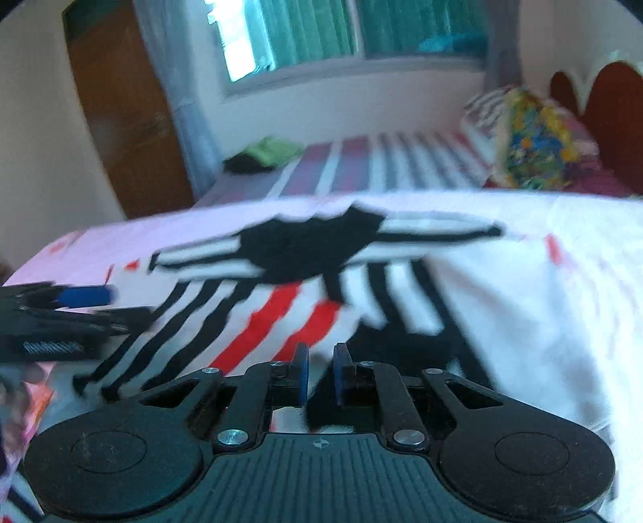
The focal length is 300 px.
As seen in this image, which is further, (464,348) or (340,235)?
(340,235)

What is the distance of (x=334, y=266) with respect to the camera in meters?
0.269

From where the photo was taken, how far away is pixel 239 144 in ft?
5.381

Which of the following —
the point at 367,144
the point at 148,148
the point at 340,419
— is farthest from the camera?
the point at 148,148

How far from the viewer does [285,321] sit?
219mm

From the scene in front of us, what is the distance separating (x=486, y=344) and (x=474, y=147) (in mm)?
1353

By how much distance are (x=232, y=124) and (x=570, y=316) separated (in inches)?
72.76

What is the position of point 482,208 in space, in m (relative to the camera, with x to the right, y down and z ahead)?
(0.189, -0.083, 0.314)

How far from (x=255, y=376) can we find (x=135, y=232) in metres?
0.476

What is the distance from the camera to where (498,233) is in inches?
10.19

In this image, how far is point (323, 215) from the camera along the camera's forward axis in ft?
1.121

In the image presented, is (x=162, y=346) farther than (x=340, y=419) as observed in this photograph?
Yes

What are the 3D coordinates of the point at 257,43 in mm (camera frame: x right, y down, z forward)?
(-392, -1393, 1335)

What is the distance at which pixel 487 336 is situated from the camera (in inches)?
6.99

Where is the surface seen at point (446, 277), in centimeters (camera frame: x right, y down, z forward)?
(9.8, -0.1, 22.4)

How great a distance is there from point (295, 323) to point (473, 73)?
1771mm

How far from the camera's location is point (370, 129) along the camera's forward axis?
153.4cm

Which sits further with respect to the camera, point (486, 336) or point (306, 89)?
point (306, 89)

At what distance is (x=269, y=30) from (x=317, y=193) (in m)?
1.203

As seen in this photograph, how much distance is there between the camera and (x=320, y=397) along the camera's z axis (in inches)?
6.63

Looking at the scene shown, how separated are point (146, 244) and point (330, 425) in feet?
1.251

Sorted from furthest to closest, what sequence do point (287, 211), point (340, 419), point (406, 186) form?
1. point (406, 186)
2. point (287, 211)
3. point (340, 419)

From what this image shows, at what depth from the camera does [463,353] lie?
17.4 centimetres
